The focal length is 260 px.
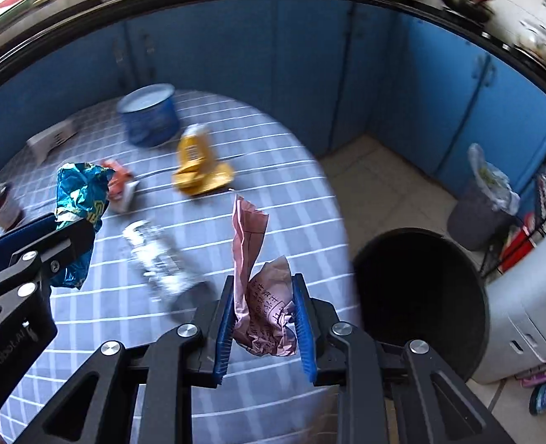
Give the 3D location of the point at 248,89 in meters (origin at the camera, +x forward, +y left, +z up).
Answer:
(0.619, 0.064, 0.354)

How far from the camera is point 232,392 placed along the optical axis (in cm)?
13.7

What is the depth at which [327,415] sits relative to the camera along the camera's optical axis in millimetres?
132

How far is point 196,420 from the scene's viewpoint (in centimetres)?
12.3

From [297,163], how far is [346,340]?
21.1cm

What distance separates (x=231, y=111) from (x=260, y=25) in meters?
0.378

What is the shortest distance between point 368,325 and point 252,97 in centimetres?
62.8

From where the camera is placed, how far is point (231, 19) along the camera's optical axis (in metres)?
0.438

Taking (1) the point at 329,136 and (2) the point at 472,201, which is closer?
(2) the point at 472,201

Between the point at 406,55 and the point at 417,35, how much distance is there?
0.119 meters

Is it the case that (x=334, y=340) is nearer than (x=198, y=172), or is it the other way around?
(x=334, y=340)

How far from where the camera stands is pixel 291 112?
806 millimetres

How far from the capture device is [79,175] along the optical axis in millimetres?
115

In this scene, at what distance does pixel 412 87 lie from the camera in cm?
92.9

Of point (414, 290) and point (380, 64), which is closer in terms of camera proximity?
point (414, 290)

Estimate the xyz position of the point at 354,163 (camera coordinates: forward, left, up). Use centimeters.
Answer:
(116.9, -39.1, 28.0)

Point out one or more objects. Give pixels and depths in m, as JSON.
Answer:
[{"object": "grey lined bin", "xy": [481, 209], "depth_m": 0.748}, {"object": "crumpled pink printed paper", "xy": [260, 300], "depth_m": 0.104}, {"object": "black round bin", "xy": [419, 300], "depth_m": 0.374}]

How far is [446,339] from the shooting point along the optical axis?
297 millimetres
